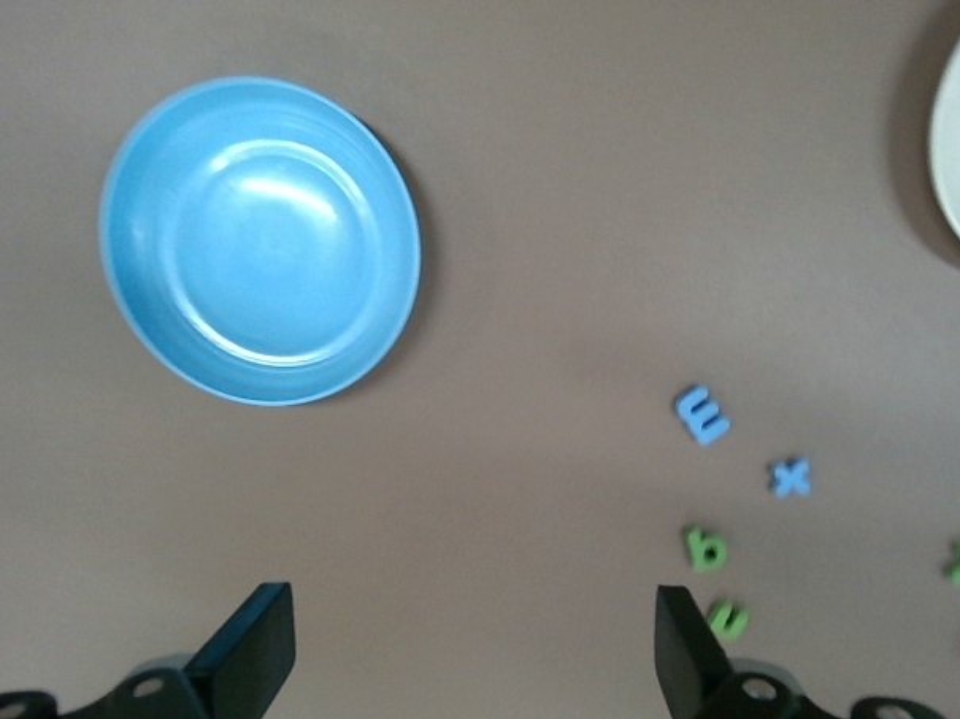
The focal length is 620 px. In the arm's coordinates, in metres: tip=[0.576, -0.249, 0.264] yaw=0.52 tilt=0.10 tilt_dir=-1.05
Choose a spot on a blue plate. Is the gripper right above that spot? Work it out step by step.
Blue plate: pixel (259, 230)
Spot straight below the gripper: (497, 405)
Gap right in the picture ≈ -0.151 m
Gap up in the picture ≈ 0.121 m
Picture right, in the arm's axes = (cos(yaw), sin(yaw)) = (cos(0.52), sin(0.52)) = (0.868, 0.497)
Picture up, in the arm's axes = (-sin(yaw), cos(yaw)) = (-0.497, 0.868)
Move = gap right × picture right + gap up × picture up = -0.151 × (0.868, 0.497) + 0.121 × (-0.497, 0.868) = (-0.191, 0.030) m
Goal = tip + move = (0.576, -0.249) + (-0.191, 0.030) = (0.385, -0.219) m
Length of the move = √((-0.191)² + 0.030²) = 0.193 m
Lined up (within 0.02 m)? 0.193 ≥ 0.02, so no
